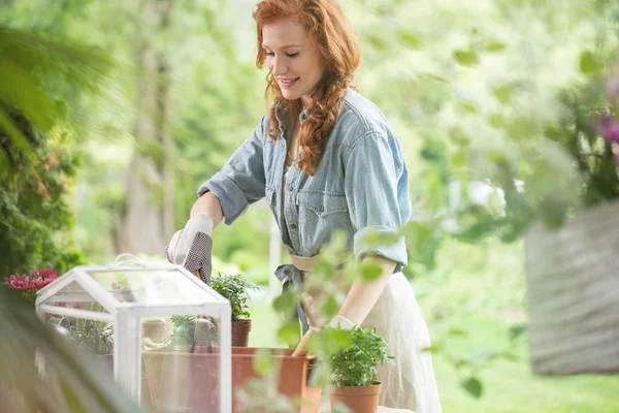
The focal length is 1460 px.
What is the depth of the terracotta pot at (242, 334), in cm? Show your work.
Edges: (241, 319), (241, 347)
Actual size ≈ 5.7 cm
Size in the image = 347 - 319 = 28 px
Depth = focal length × actual size / size in the image = 1460 × 5.7 / 28 = 297.2 cm
